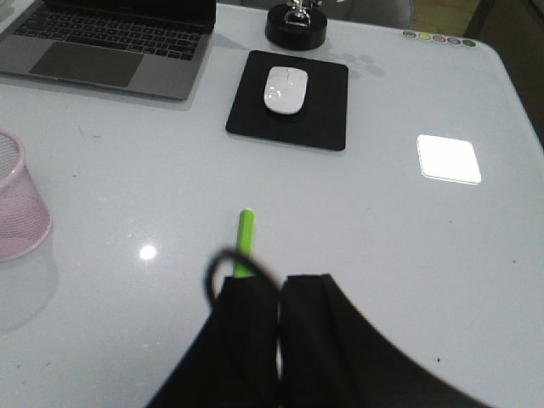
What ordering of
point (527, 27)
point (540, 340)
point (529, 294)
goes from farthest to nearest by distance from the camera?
point (527, 27), point (529, 294), point (540, 340)

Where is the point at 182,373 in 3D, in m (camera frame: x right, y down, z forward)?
(-0.016, 0.033, 0.077)

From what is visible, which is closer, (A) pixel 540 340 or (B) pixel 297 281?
(B) pixel 297 281

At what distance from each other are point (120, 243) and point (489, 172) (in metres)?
0.47

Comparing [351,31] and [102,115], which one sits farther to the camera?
[351,31]

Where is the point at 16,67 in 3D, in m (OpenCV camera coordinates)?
(-0.353, -0.177, 0.589)

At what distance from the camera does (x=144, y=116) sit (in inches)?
22.25

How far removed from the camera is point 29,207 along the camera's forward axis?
393mm

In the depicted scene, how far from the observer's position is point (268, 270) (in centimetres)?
43.4

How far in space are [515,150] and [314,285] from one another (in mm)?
604

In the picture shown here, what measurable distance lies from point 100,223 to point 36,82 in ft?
0.89

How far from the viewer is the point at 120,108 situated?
1.873ft

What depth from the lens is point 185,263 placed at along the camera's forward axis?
43.2cm

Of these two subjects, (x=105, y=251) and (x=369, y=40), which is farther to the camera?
(x=369, y=40)

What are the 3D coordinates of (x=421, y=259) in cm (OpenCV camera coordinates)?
(16.8, 7.2, 46.5)

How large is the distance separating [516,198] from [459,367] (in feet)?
0.84

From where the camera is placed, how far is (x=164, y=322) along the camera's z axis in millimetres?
390

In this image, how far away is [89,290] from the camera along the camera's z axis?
1.319 ft

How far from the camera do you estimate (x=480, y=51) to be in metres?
0.77

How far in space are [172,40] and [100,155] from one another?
261mm

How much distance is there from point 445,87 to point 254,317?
68.5 centimetres

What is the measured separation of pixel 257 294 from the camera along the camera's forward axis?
106 mm

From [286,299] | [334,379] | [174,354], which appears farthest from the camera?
[174,354]
